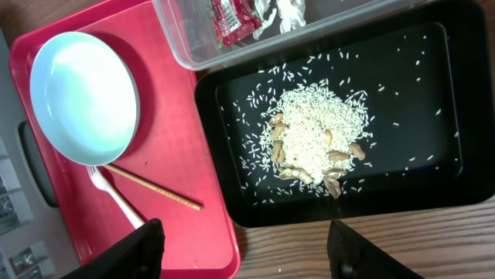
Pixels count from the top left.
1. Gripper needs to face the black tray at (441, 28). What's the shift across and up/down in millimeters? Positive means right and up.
+189, +69
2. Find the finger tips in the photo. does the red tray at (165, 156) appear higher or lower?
higher
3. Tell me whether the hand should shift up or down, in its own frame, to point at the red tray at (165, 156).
down
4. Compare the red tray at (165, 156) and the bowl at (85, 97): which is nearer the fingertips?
red tray
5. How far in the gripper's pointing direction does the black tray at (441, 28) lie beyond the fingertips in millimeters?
193
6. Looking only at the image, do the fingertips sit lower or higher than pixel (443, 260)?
higher
